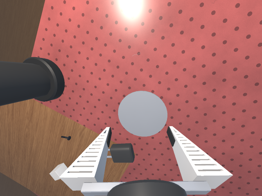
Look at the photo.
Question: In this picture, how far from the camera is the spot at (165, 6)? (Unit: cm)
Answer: 14.0 cm

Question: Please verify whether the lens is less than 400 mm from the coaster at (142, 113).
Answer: yes

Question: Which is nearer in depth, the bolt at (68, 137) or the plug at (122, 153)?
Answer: the plug

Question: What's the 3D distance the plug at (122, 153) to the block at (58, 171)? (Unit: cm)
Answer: 19.6 cm

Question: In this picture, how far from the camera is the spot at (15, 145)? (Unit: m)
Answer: 0.289 m

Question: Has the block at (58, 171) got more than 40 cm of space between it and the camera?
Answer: no

